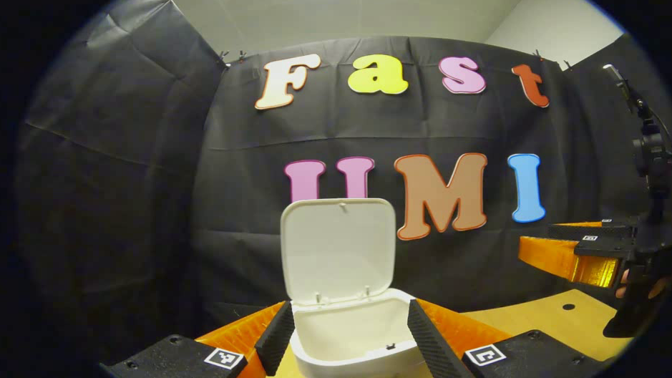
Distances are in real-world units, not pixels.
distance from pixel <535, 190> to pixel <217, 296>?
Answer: About 127.7 cm apart.
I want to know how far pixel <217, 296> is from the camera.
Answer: That's 73.1 cm.
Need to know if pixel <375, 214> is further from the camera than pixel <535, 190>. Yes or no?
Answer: no
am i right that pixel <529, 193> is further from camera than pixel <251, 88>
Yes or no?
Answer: no
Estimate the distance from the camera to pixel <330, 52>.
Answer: About 84.8 cm.
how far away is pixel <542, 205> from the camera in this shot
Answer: Approximately 54.4 cm.
